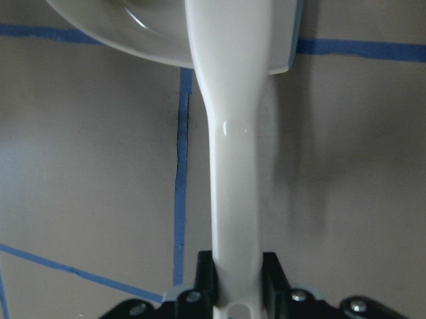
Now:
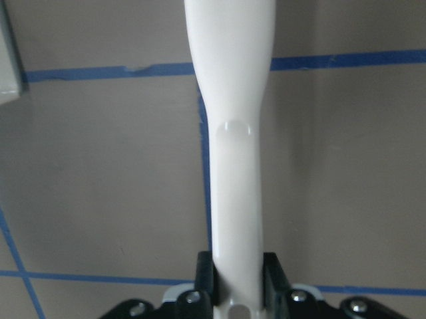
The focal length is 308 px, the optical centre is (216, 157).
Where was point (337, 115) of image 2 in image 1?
out of view
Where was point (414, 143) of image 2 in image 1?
out of view
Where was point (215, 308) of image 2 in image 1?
moved
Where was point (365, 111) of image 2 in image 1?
out of view
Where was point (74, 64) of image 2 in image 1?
[394, 36]
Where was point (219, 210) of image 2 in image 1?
moved
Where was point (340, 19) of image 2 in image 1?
out of view
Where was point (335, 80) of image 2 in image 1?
out of view
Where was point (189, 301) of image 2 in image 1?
on the gripper
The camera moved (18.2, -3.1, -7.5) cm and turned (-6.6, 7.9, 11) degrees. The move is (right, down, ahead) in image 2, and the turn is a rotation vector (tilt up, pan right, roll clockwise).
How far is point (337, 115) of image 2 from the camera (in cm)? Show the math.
Same point in image 1: out of view, so can't triangulate
Depth ~ 24.9 cm
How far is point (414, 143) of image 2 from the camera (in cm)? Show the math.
Same point in image 1: out of view, so can't triangulate
Depth ~ 25.0 cm
